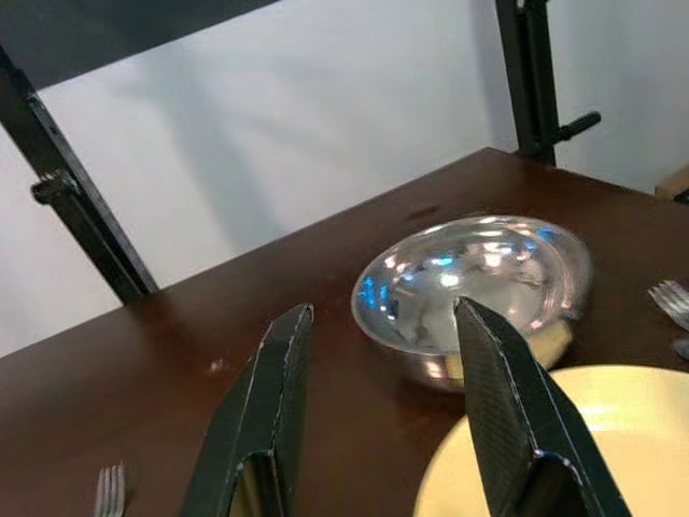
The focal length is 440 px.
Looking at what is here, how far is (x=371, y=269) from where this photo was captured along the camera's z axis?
35.9cm

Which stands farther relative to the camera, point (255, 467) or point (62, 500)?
point (62, 500)

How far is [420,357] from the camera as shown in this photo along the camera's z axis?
27.5cm

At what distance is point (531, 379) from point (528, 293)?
0.832 feet

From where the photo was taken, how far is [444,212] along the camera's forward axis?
0.557 meters

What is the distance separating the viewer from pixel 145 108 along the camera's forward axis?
81.8cm

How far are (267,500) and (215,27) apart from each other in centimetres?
90.0

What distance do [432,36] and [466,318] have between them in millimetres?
948

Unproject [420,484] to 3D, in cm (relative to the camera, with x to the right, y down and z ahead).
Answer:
(4.2, 13.2, 25.1)

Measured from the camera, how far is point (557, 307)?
269mm

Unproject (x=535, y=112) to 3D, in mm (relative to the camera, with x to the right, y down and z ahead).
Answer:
(367, -281, 856)

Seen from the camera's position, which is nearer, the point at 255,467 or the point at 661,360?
the point at 255,467

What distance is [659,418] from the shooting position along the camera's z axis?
233 mm

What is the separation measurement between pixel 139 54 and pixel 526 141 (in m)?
0.760

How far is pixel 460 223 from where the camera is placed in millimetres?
364

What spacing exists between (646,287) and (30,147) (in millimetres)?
806

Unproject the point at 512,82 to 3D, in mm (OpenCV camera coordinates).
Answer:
(320, -337, 849)

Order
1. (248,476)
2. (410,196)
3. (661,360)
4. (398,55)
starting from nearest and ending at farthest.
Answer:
(248,476), (661,360), (410,196), (398,55)

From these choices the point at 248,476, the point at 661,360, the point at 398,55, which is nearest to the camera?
the point at 248,476

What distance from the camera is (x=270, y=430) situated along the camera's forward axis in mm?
68

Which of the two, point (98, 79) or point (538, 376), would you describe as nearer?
point (538, 376)

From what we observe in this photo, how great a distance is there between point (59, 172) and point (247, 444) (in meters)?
0.776

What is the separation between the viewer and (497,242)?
34.5cm
